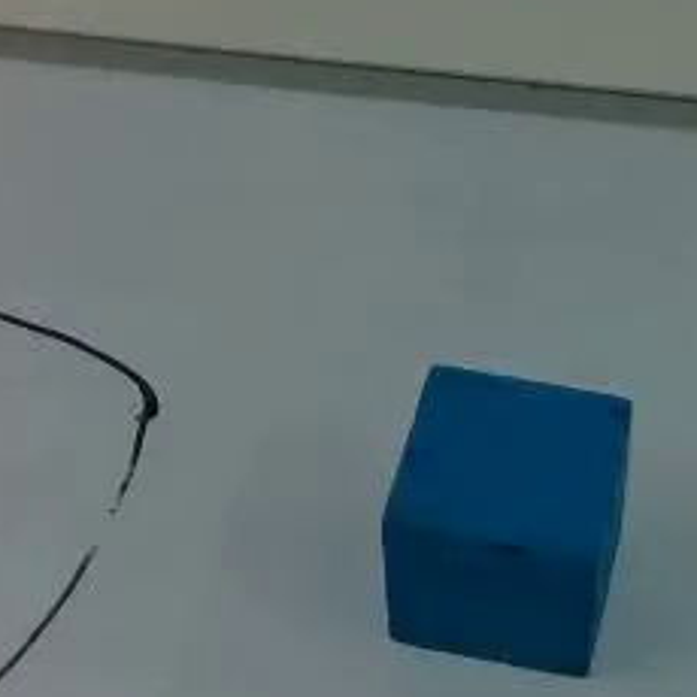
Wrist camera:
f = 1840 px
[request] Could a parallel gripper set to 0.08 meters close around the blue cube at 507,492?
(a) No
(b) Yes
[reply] b
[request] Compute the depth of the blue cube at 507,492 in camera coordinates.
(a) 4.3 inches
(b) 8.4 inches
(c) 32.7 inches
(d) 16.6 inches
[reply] d
